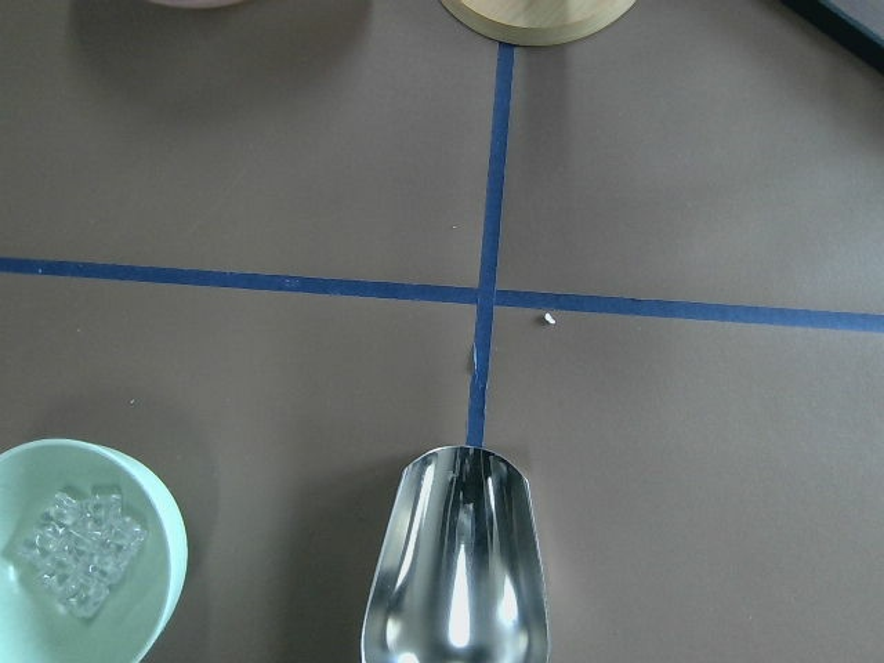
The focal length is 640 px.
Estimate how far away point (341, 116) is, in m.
0.403
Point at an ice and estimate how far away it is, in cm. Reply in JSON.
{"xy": [75, 546], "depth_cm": 38.3}
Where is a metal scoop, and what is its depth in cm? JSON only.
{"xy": [456, 567], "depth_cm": 34.9}
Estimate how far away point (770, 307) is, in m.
0.370
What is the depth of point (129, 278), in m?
0.406
